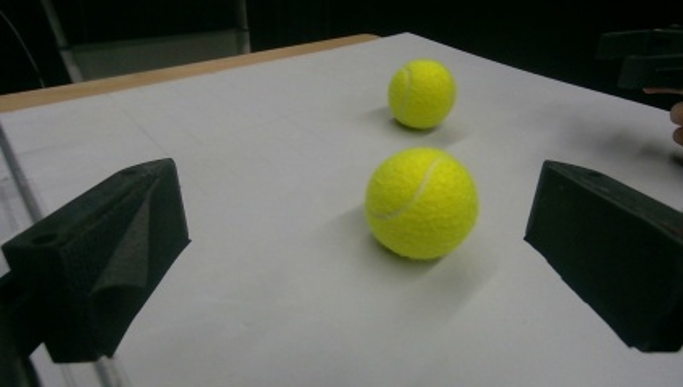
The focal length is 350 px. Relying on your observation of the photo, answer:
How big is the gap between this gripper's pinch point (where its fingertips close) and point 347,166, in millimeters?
191

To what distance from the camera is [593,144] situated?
370mm

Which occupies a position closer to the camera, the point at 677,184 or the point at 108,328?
the point at 108,328

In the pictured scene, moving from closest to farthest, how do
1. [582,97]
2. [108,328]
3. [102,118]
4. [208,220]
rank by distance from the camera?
1. [108,328]
2. [208,220]
3. [102,118]
4. [582,97]

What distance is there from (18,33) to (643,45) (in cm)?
168.5

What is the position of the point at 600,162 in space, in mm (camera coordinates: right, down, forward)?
(254, -31, 342)

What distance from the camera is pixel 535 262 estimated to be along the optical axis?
8.97 inches

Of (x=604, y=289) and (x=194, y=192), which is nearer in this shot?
(x=604, y=289)

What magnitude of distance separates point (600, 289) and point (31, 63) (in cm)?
171.6

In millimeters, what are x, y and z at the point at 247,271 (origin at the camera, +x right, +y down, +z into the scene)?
(-55, 45, 204)

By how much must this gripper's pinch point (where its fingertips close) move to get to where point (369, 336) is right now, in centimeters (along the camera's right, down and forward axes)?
(1.0, 7.7, 7.0)

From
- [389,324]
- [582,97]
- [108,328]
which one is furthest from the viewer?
[582,97]

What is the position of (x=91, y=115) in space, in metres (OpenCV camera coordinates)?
(-0.242, -0.076, 0.334)

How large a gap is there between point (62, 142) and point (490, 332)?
13.95 inches

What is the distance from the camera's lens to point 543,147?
35.4cm

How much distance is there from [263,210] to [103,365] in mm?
123

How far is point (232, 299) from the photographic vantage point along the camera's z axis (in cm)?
18.8

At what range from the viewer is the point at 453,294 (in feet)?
0.66

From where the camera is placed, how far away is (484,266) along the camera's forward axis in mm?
221

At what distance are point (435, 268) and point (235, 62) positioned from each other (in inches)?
16.26

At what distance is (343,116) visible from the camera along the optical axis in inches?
14.70

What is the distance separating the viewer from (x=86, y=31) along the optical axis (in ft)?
4.22

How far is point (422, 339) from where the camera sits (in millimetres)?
178

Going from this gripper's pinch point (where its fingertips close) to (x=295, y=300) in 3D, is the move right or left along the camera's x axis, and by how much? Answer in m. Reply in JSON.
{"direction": "left", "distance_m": 0.030}

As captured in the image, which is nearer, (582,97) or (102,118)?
(102,118)

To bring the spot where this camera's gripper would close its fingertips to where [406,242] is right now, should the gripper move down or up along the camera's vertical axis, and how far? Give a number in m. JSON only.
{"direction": "down", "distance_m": 0.032}

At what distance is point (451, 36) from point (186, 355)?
36.10 inches
